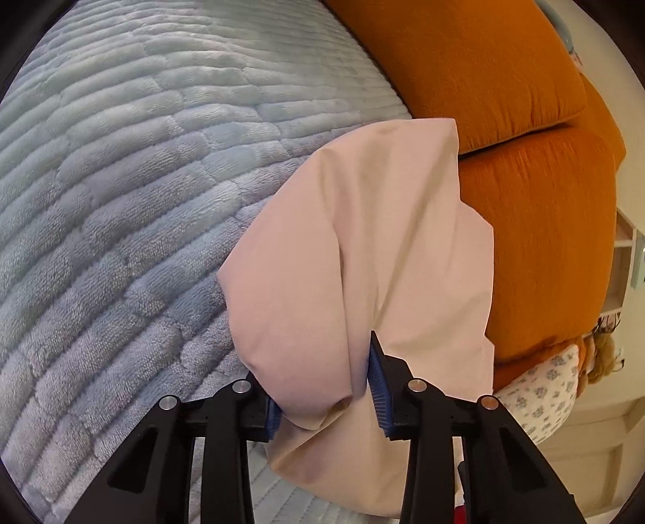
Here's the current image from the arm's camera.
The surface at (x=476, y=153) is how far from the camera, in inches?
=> 15.0 in or so.
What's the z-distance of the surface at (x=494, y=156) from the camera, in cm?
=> Maybe 35.9 cm.
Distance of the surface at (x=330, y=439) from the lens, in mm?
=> I'd estimate 114 mm.
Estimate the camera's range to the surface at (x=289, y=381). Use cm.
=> 8.8 cm.
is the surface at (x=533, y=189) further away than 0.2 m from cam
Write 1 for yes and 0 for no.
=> 1
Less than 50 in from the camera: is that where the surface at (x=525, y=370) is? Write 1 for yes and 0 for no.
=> 1
